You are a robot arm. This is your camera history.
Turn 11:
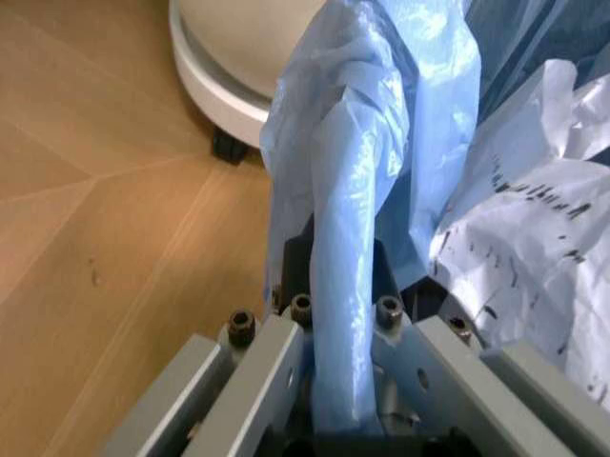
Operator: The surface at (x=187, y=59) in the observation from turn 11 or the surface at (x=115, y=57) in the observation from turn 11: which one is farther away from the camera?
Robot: The surface at (x=115, y=57) in the observation from turn 11
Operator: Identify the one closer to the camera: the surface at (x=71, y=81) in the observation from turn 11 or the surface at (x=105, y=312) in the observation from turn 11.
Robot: The surface at (x=105, y=312) in the observation from turn 11
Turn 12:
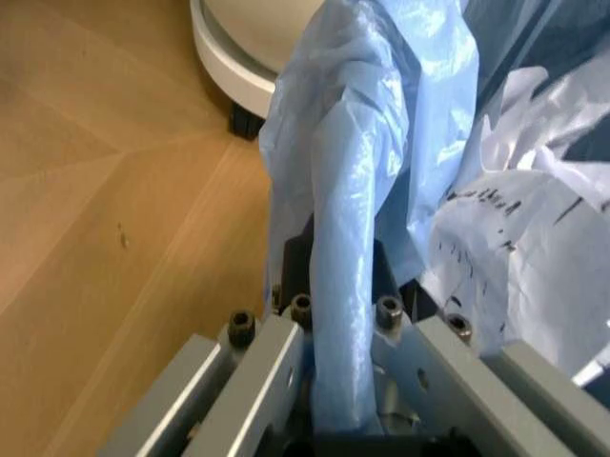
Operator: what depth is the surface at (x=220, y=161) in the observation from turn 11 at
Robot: 51.0 centimeters
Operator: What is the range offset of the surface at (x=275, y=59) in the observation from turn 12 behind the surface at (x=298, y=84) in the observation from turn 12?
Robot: 28.8 centimeters
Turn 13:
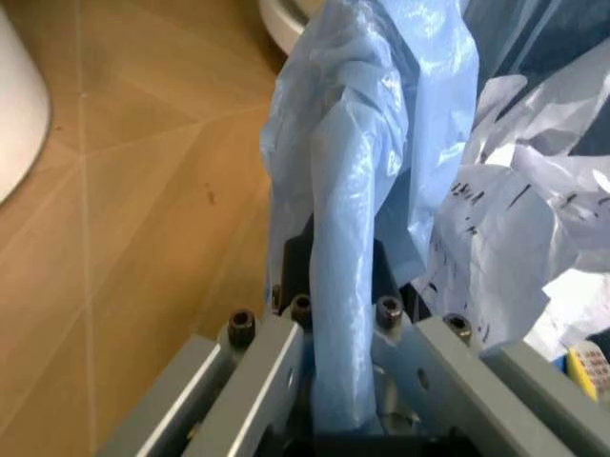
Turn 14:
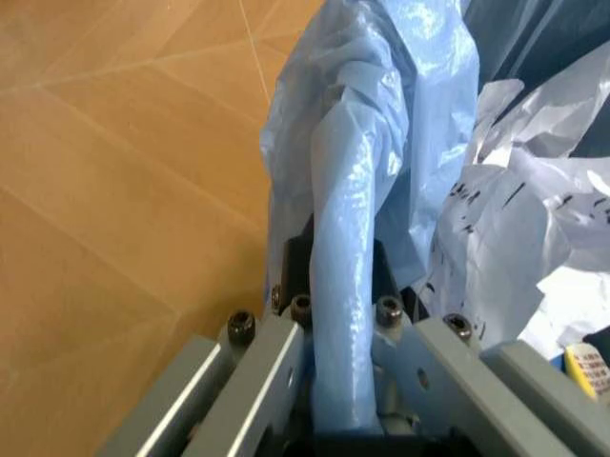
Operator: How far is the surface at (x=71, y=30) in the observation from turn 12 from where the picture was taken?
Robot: 58.2 centimeters
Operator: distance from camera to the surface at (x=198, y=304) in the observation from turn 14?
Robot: 43.5 centimeters
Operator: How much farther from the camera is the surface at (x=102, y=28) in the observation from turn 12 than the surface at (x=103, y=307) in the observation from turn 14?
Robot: 17.2 centimeters
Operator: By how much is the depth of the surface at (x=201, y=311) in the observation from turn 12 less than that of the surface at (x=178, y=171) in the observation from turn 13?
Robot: 8.5 centimeters
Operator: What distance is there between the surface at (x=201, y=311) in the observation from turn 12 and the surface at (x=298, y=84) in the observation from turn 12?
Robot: 35.0 centimeters
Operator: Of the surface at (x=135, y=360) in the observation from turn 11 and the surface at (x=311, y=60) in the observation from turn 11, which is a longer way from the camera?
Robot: The surface at (x=135, y=360) in the observation from turn 11
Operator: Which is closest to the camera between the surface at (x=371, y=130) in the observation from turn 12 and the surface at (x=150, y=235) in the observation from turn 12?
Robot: The surface at (x=371, y=130) in the observation from turn 12
